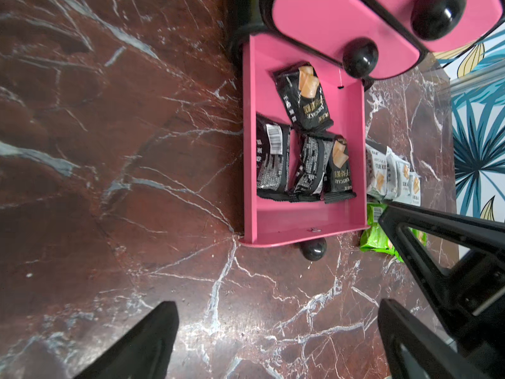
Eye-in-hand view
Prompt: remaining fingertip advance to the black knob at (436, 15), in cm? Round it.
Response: 11 cm.

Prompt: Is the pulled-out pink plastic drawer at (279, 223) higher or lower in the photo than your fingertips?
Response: The pulled-out pink plastic drawer at (279, 223) is higher in the photo.

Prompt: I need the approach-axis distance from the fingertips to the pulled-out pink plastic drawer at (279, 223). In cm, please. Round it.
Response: Around 13 cm forward.

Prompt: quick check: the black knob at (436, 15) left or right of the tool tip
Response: My answer: right.

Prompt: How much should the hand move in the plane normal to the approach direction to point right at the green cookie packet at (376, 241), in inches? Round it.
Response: The gripper should go 6 in right and 5 in down.

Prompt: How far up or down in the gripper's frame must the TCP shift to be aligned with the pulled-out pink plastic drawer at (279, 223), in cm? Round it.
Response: Shift 5 cm down.

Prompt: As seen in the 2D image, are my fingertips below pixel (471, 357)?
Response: No.

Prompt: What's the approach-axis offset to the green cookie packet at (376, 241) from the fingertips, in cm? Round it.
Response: 19 cm ahead.

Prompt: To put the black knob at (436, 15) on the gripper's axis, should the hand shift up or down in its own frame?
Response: For pointing at the black knob at (436, 15), the required vertical shift in gripper coordinates is up.

